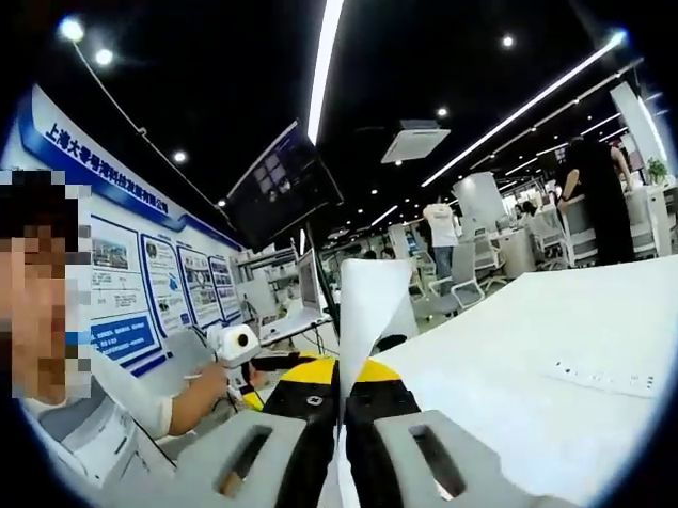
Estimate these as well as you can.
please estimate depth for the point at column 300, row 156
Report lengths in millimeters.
757 mm
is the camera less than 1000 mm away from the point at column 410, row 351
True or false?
true
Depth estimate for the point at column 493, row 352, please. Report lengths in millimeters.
382 mm
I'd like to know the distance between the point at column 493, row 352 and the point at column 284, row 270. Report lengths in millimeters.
4892 mm
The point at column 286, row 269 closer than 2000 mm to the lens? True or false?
false
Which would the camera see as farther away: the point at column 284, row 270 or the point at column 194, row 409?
the point at column 284, row 270
